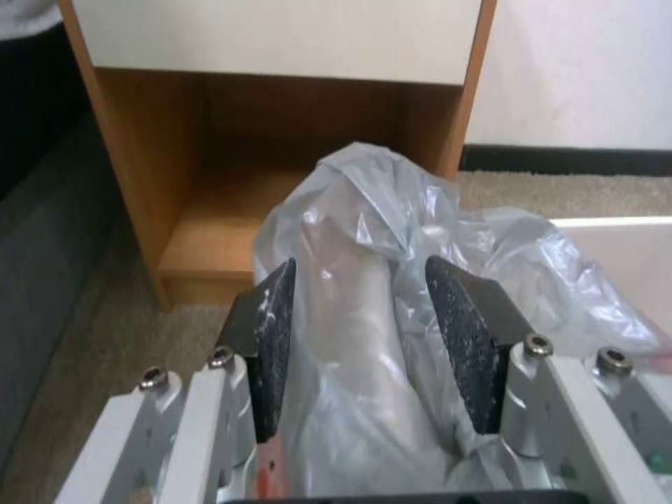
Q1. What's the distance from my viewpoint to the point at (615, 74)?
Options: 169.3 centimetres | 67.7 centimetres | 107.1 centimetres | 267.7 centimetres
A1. 67.7 centimetres

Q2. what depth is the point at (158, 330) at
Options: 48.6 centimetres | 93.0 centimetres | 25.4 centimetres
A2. 48.6 centimetres

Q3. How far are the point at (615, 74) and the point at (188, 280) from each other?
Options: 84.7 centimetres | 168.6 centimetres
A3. 84.7 centimetres

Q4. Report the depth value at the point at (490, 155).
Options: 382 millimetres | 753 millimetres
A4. 753 millimetres

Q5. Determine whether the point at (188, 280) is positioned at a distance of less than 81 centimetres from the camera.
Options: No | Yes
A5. Yes

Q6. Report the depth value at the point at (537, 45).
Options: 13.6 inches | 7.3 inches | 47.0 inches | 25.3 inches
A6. 25.3 inches

